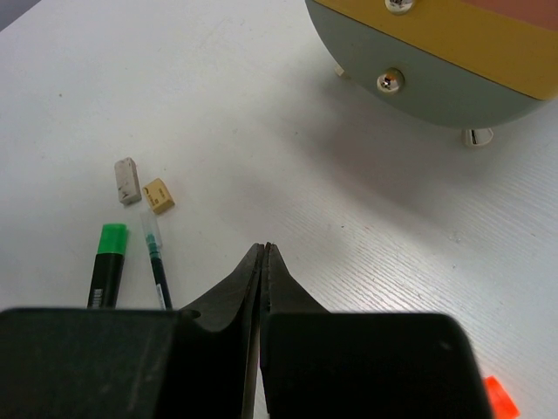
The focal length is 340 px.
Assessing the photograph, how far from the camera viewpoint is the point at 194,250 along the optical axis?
331 millimetres

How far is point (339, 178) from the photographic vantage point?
1.088 feet

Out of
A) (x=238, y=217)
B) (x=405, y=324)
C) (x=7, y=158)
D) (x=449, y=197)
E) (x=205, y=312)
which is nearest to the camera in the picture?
(x=405, y=324)

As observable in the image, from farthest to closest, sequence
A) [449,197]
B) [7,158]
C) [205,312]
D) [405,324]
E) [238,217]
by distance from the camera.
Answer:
[7,158] > [238,217] > [449,197] > [205,312] > [405,324]

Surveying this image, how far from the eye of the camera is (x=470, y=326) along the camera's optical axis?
0.841ft

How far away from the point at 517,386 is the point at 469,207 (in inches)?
5.46

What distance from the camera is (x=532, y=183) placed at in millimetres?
291

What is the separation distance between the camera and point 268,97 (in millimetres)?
395

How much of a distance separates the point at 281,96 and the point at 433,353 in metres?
0.389

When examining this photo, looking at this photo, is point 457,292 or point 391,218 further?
point 391,218

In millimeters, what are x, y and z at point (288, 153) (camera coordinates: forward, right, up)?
(356, 9, 64)

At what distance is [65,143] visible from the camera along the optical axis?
43.4cm

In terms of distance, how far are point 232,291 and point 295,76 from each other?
1.178 ft

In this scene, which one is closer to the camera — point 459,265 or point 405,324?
point 405,324

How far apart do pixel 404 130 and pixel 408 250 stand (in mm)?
126

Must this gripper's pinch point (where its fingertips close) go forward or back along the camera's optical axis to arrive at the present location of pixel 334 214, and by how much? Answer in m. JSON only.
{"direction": "forward", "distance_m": 0.168}

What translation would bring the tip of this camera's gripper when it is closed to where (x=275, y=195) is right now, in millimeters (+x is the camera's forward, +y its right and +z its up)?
(189, 2, 36)

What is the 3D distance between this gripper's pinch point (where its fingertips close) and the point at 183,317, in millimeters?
113

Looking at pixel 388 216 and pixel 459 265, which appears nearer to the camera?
pixel 459 265

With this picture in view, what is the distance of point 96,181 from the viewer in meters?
0.396

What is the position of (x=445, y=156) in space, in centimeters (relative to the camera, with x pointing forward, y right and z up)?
(31.8, 15.6, 5.4)

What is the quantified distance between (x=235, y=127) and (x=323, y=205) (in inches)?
5.60

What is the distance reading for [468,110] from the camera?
0.861ft

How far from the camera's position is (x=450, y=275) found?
0.900 feet

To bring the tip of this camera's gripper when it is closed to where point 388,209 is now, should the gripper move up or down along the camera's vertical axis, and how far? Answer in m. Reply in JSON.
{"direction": "up", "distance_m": 0.022}

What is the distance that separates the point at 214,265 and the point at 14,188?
29.7cm

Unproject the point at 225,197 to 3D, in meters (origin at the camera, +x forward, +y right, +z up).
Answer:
(0.349, -0.055, 0.017)
